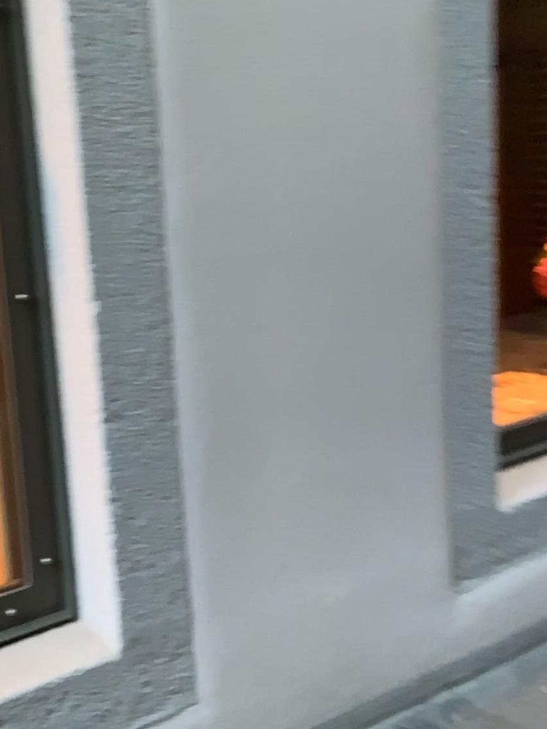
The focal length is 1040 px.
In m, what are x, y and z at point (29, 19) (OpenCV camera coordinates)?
(-0.38, -0.54, 1.60)

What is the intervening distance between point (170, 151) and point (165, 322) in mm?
284

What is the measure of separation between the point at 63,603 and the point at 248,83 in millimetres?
975

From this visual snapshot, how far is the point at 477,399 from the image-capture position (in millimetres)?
2267

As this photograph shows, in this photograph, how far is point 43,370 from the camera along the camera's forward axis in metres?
1.77

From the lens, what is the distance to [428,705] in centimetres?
226

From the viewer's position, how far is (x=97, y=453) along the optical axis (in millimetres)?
1737

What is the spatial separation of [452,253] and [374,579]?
0.68 metres

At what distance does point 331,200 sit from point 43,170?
1.82 ft

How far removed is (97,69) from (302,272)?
0.54 metres

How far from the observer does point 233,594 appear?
193 centimetres

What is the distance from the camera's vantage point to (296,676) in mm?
2050

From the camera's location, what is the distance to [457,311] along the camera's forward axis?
218 cm

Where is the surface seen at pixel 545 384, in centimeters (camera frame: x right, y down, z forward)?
(75, 5, 294)

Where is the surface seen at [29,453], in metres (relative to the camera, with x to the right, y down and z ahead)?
(-0.43, 0.16, 1.82)

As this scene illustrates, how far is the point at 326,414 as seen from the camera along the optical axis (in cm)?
200

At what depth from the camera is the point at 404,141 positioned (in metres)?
2.04
